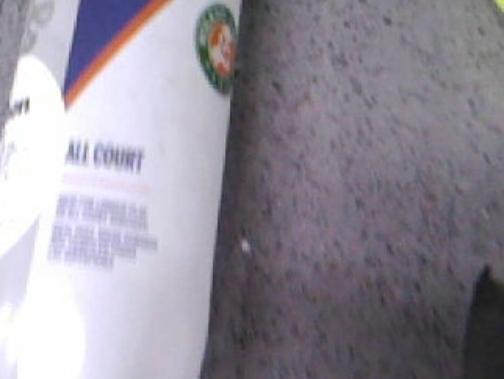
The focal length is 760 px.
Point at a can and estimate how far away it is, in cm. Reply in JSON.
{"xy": [91, 271], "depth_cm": 20.7}
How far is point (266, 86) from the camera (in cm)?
28.2
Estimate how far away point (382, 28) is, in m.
0.282
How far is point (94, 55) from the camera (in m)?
0.223
